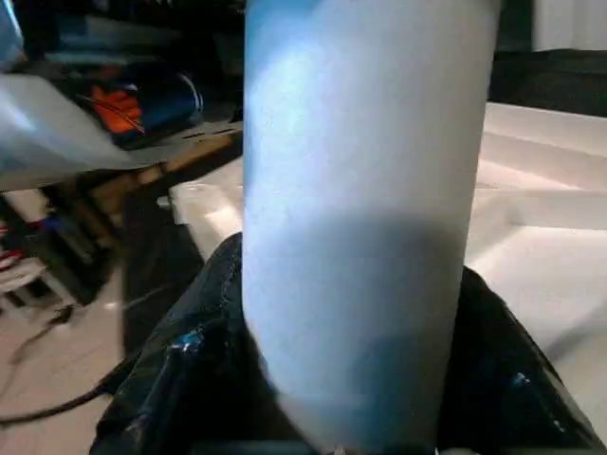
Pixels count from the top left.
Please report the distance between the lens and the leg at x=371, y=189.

~2.4 inches

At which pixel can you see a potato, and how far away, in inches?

Not in frame

